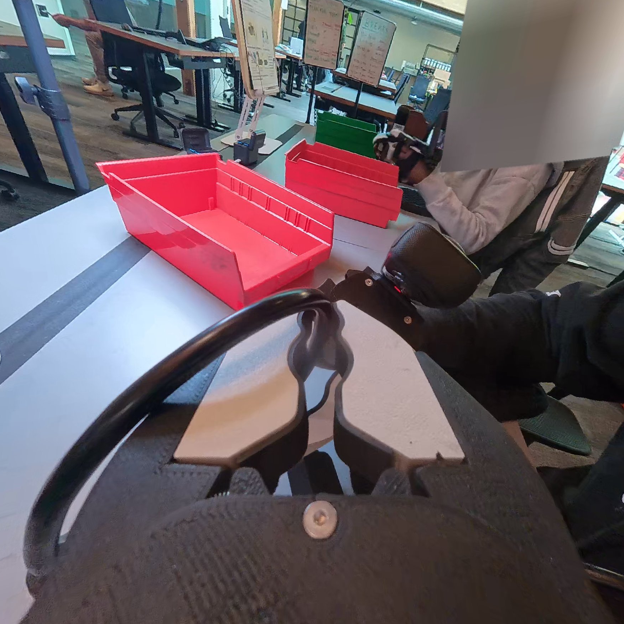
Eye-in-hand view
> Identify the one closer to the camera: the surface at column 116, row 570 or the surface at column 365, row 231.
The surface at column 116, row 570 is nearer the lens.
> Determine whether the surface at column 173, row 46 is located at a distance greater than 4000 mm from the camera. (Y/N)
N
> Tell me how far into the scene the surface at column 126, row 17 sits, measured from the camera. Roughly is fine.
That's 2831 mm.
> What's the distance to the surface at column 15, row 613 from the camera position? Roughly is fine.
It's about 177 mm away.
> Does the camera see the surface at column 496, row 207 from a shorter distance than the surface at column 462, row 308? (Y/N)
N
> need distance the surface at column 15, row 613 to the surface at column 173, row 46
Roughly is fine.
About 3406 mm, straight-line.
